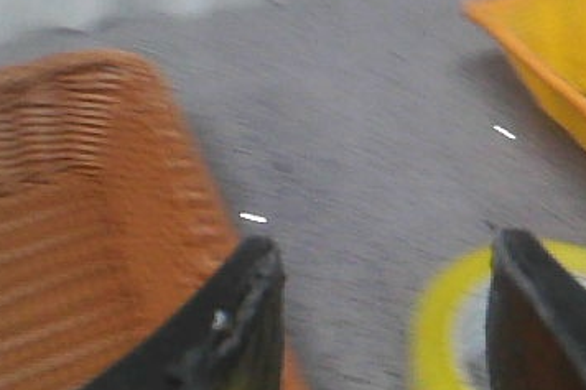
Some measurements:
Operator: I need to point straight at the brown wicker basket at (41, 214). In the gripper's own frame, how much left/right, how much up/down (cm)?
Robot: Move the gripper 16.8 cm left and 12.6 cm down.
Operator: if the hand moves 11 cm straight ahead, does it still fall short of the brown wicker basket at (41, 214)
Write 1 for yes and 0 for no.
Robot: 1
